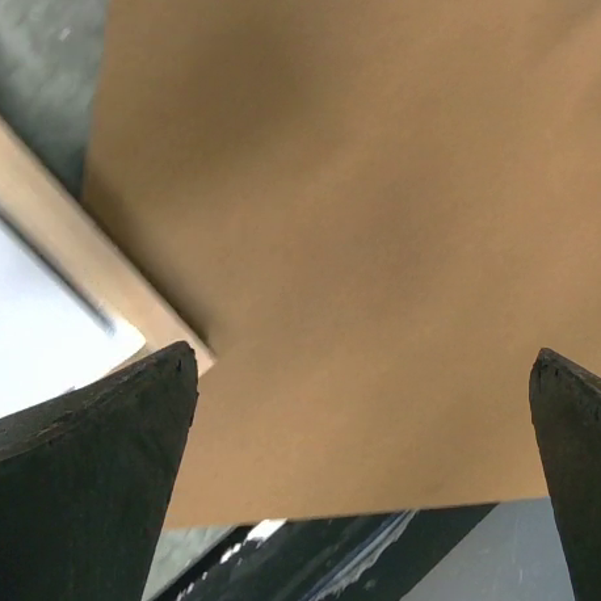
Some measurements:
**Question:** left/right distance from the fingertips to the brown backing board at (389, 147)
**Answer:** Right 0.6 centimeters

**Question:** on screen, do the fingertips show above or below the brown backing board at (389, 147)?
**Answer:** Below

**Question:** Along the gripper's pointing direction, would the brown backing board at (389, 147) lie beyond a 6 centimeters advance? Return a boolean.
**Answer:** True

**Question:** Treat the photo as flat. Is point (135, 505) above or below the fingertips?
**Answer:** Below

